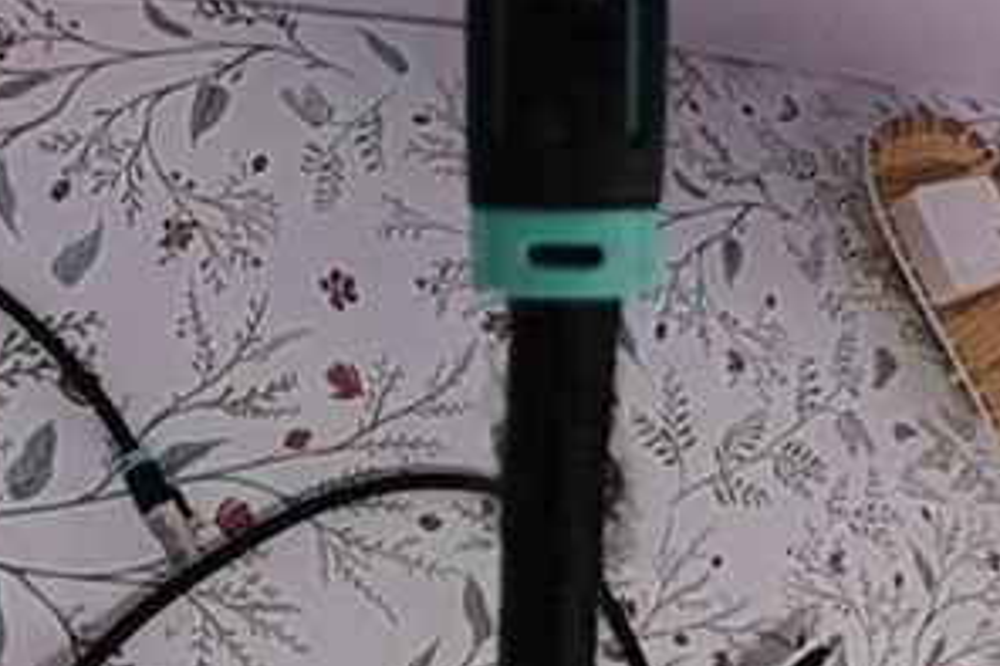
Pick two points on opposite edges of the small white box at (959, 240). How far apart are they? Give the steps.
Real size ≈ 7.2 cm
Endpoints: (932, 185), (985, 291)
Size in the image = √((985 − 932)² + (291 − 185)²) = 119 px
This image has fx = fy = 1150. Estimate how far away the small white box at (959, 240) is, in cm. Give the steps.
Distance from the camera = focal length × real size ÷ size in the image = 1150 × 7.2 ÷ 119 = 69.6 cm
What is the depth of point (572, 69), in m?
0.064
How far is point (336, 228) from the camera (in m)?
0.477
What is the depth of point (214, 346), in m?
0.427
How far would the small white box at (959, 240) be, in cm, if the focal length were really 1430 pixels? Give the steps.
Distance from the camera = focal length × real size ÷ size in the image = 1430 × 7.2 ÷ 119 = 86.5 cm
